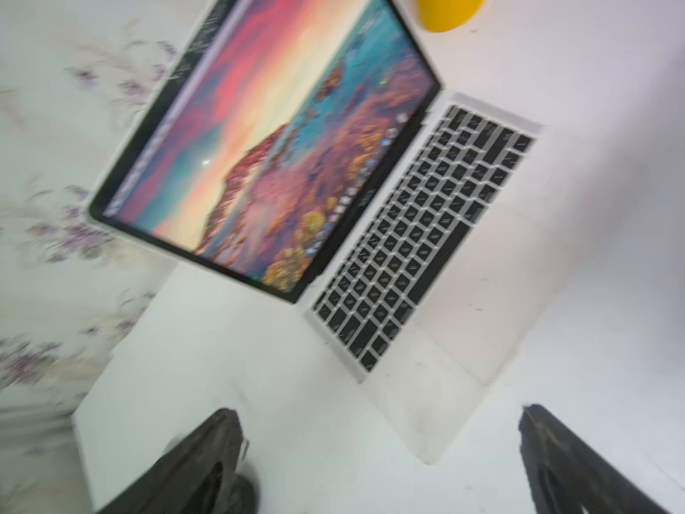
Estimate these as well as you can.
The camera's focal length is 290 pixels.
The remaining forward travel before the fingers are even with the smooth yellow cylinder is 37.4 cm.
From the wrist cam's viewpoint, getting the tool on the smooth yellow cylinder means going up.
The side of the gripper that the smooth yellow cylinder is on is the right.
